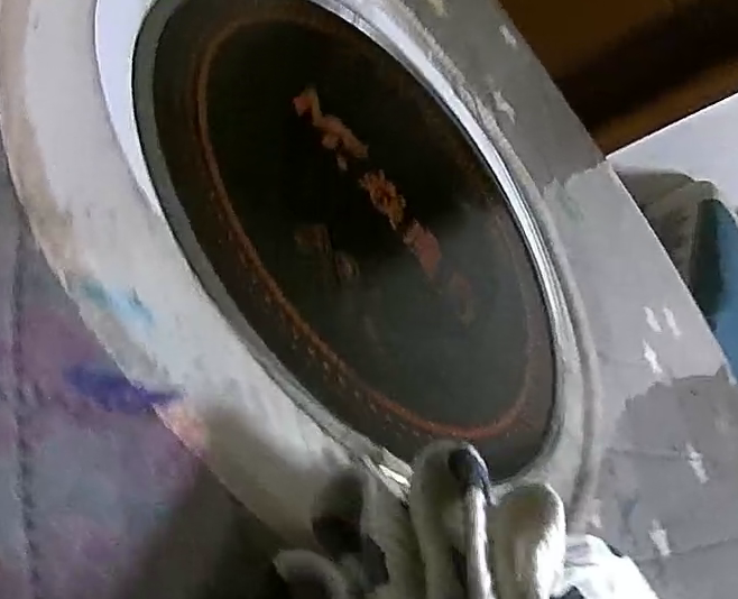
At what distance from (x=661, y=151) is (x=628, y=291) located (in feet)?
6.13

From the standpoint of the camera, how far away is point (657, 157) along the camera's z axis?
7.332ft

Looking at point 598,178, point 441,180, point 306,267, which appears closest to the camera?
point 306,267

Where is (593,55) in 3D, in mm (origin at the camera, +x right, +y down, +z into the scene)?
(639, -760, 2378)

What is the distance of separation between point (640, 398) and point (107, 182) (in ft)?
1.10

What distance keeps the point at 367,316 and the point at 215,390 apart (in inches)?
3.30

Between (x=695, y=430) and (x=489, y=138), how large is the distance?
23.5 centimetres

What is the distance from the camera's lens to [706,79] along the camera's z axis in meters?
2.09

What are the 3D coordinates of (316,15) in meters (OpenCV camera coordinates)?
(-0.025, -0.129, 0.359)

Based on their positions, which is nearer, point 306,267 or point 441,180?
point 306,267

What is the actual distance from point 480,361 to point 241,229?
0.404ft

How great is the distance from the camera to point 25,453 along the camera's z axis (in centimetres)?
15.5

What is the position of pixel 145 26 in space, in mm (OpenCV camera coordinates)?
(-74, -94, 261)

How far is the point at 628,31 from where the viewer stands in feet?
7.57

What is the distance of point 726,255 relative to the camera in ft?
5.71

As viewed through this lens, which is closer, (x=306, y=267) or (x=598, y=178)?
(x=306, y=267)

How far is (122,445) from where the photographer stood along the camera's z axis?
0.17m

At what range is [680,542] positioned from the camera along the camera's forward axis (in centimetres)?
40.4

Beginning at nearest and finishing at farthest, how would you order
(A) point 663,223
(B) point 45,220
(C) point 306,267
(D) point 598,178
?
1. (B) point 45,220
2. (C) point 306,267
3. (D) point 598,178
4. (A) point 663,223

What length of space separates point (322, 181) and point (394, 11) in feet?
0.57

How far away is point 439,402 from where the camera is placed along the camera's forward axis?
289 mm

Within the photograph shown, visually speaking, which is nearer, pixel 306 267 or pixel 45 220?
pixel 45 220

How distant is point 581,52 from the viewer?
7.834 ft
